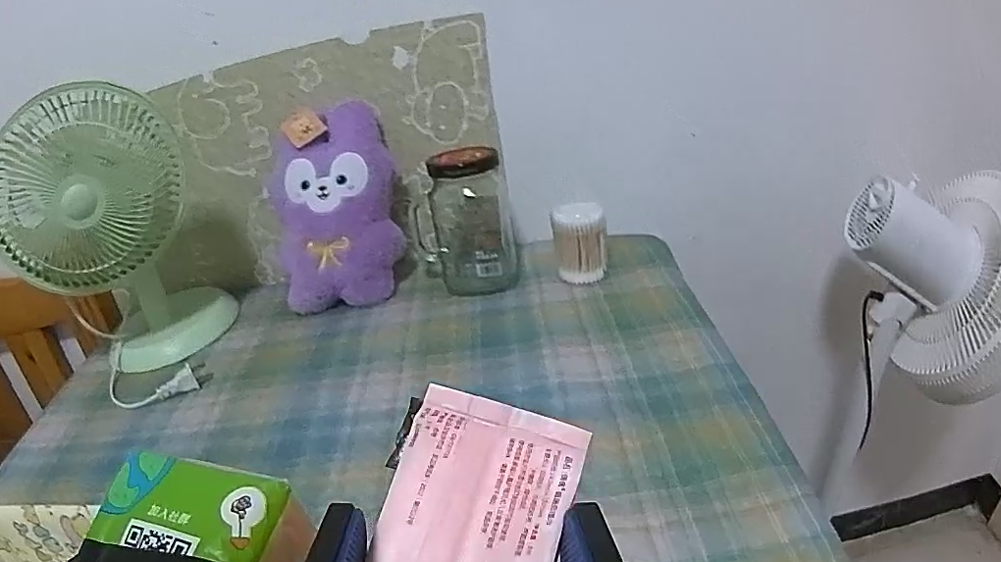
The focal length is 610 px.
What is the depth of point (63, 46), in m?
0.56
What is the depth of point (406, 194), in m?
0.69
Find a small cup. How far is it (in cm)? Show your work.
Location: (578, 227)
Endpoints: (578, 203), (578, 283)
Apparent size = 283 - 203 = 80 px
Real size ~ 8.2 cm
Distance = focal length * real size / apparent size = 610 * 8.2 / 80 = 62.5 cm
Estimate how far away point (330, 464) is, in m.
0.43
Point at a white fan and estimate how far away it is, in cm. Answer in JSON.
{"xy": [971, 263], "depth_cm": 48.8}
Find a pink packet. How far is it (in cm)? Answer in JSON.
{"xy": [480, 492], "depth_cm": 12.6}
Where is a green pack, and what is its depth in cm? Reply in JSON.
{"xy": [202, 510], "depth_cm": 12.0}
